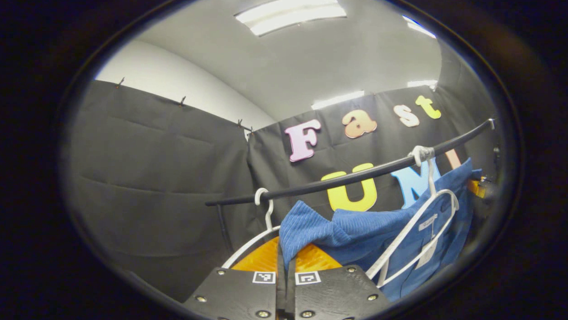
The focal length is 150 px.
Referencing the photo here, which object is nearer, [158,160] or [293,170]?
[158,160]

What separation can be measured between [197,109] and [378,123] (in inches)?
52.74

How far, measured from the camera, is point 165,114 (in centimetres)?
66.0

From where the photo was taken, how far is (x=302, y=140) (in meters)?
1.06

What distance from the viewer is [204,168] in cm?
81.3

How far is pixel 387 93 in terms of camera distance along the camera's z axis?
868 millimetres

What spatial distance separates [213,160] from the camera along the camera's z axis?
0.90m

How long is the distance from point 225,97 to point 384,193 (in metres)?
2.06

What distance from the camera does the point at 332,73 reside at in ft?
6.33

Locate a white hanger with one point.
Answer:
[423,231]

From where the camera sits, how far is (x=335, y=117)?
1034 millimetres

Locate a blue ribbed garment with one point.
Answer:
[354, 231]

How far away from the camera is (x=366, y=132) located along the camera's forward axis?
0.86 metres

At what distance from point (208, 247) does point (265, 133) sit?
1.09 meters

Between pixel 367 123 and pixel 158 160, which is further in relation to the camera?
pixel 367 123

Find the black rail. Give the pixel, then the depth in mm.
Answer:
[354, 177], 202 mm

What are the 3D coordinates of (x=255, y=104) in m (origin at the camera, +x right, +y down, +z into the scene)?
(-0.540, -1.194, 2.537)

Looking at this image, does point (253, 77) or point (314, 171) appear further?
point (253, 77)

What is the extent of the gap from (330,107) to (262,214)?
106.9 centimetres

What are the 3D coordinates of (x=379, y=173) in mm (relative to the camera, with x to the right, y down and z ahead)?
(145, 23, 187)
